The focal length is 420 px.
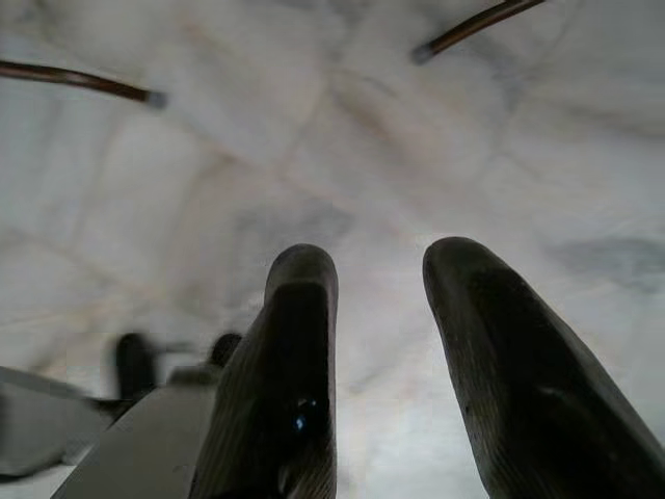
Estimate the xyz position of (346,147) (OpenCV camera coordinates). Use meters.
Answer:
(0.023, -0.151, 0.656)

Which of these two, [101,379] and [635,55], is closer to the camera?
[101,379]

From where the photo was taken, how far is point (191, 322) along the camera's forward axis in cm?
65.4

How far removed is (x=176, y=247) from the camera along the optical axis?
65.8 centimetres

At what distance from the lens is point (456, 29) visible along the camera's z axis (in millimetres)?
644

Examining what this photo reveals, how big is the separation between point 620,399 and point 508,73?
718 millimetres

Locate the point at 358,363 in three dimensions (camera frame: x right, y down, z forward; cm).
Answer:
(4.1, 18.0, 64.1)

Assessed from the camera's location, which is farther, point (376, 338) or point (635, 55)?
point (635, 55)

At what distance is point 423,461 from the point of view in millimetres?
630

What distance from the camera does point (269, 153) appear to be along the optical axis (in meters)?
0.659

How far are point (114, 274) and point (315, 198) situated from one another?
1.099 ft

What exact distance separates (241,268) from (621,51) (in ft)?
2.625

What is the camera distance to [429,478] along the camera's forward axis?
24.72 inches

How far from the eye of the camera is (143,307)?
65.3cm

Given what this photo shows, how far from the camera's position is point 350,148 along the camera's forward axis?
655 mm

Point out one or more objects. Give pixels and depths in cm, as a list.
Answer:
- pale marble floor [343, 136]: 65.7 cm

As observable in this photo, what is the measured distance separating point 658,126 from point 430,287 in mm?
929
